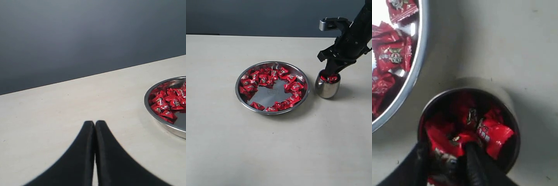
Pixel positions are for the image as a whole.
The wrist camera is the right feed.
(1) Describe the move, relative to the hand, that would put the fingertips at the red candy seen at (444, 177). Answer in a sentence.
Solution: To bring the fingertips to the red candy seen at (444, 177), the gripper must move 2 millimetres left, 0 millimetres down and 15 millimetres back.
